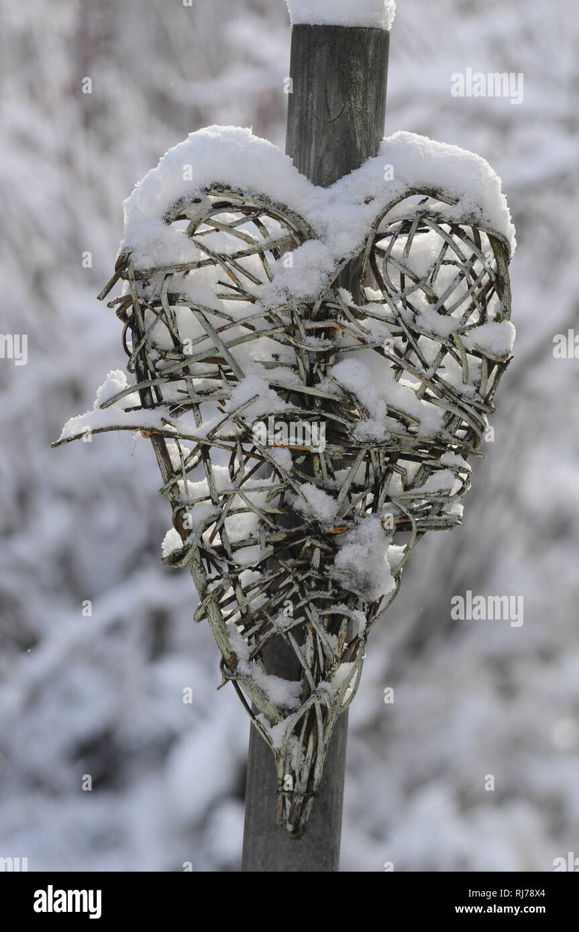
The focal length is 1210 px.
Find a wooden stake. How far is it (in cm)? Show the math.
Position in the image: (320, 155)
Edge pixels: (287, 867), (339, 31)
Span in pixels = sqrt((339 - 287)^2 + (867 - 31)^2) = 838 px
Actual span: about 56.7 cm
Distance = focal length * actual span / span in pixels = 1210 * 56.7 / 838 = 81.9 cm
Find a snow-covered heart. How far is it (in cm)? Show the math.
Position in the image: (308, 395)
Edge pixels: (280, 820), (319, 188)
Span in pixels = sqrt((319 - 280)^2 + (820 - 188)^2) = 633 px
Actual span: about 42.4 cm
Distance = focal length * actual span / span in pixels = 1210 * 42.4 / 633 = 81.0 cm
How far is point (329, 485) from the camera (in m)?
0.820
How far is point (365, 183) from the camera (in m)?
0.796
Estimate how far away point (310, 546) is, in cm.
82.7
